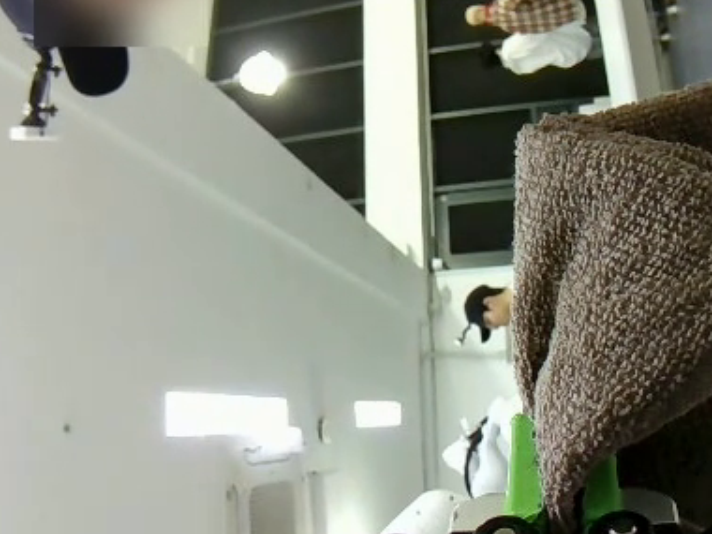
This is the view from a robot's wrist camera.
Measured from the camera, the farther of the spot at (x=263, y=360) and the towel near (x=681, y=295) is the spot at (x=263, y=360).
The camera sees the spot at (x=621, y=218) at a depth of 0.4 ft.
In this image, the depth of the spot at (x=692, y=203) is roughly 0.3 ft.
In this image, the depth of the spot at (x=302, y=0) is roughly 24.2 ft.
